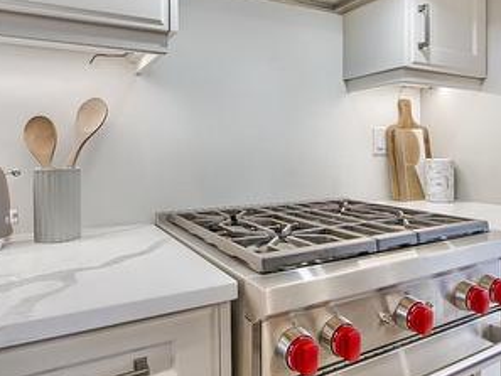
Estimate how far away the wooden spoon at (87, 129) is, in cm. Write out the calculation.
Edge pixels: (100, 97), (71, 167)
Real span across the view ≈ 20.3 cm
Span in the image = √((100 - 71)² + (167 - 97)²) = 76 px
Focal length ≈ 410 px
Depth = focal length × real span / span in the image = 410 × 20.3 / 76 = 109.5 cm
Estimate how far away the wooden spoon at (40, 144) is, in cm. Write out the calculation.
Edge pixels: (40, 114), (40, 167)
Real span across the view ≈ 13.5 cm
Span in the image = 167 - 114 = 53 px
Depth = focal length × real span / span in the image = 410 × 13.5 / 53 = 104.4 cm
